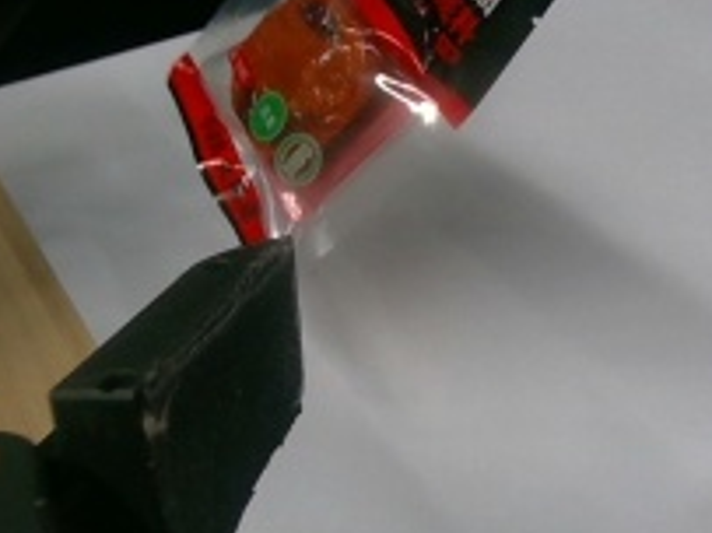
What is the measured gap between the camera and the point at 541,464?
26.7 cm

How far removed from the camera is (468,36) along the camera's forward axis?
226 millimetres

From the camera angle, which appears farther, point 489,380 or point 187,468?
point 489,380

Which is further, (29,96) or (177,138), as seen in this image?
(29,96)

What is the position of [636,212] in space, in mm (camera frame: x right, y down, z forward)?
(141, -27, 365)

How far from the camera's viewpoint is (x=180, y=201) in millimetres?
428

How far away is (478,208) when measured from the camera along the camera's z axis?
1.268ft

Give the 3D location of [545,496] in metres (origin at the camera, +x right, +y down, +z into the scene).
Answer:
(0.065, 0.079, 0.257)

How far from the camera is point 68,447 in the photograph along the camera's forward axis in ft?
0.223

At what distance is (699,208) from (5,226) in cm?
37.3

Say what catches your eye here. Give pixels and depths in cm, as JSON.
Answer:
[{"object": "red-and-black snack packet", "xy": [366, 22], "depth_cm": 26.1}]

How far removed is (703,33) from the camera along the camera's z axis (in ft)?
1.650

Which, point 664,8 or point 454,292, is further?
point 664,8

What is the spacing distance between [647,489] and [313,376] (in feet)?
0.451

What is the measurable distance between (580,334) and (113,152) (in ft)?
0.984

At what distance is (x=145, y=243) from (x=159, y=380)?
0.346 m

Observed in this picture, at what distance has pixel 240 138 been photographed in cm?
31.2

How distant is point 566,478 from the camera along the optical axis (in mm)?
261
